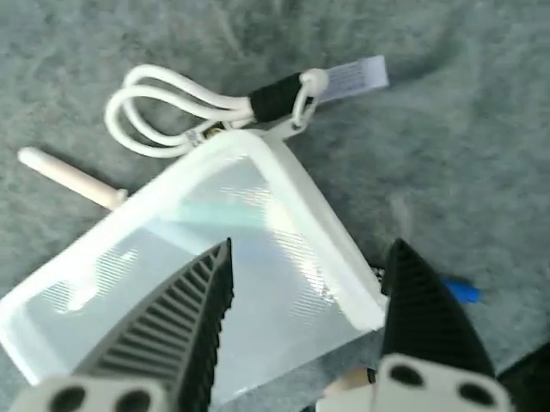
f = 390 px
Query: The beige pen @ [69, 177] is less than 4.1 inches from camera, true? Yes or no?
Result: no
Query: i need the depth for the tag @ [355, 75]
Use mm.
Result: 206
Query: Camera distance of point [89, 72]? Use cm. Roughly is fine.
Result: 22
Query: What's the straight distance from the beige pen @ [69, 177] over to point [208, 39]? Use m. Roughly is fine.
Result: 0.11
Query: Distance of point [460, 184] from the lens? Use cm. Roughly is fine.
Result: 21
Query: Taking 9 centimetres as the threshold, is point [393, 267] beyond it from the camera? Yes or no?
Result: yes
